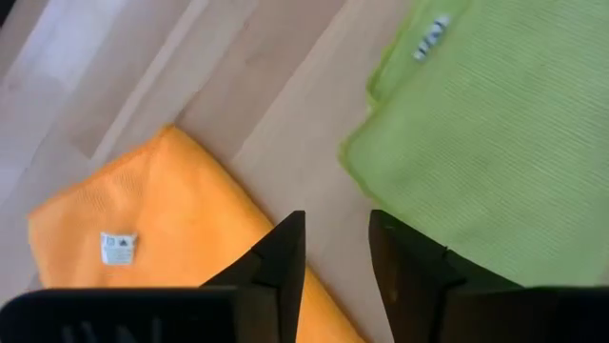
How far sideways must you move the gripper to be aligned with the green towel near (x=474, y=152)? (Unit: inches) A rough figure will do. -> Probably 3 inches right.
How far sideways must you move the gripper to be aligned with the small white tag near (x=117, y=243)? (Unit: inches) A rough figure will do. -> Probably 5 inches left.
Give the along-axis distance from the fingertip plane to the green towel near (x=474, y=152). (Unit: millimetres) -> Approximately 58 millimetres.
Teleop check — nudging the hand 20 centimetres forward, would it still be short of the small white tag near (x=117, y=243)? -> no
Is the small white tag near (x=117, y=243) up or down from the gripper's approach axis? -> It's down.
